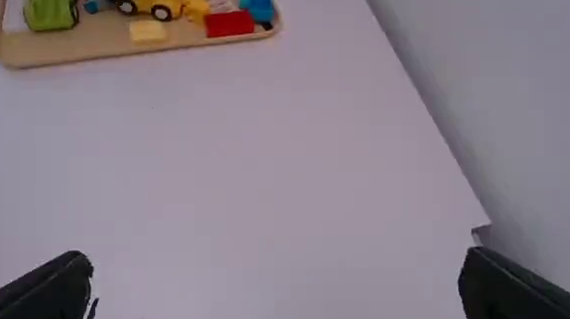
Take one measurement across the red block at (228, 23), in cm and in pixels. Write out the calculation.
Real size: about 6.6 cm
Edge pixels: (205, 26), (253, 21)
Size in the image = sqrt((253 - 205)^2 + (26 - 21)^2) = 48 px
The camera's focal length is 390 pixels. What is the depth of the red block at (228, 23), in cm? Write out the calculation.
Distance from the camera = focal length * real size / size in the image = 390 * 6.6 / 48 = 53.6 cm
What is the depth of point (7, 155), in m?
0.42
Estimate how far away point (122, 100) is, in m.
0.47
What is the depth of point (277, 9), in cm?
58.1
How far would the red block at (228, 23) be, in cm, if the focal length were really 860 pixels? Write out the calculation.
Distance from the camera = focal length * real size / size in the image = 860 * 6.6 / 48 = 118.2 cm
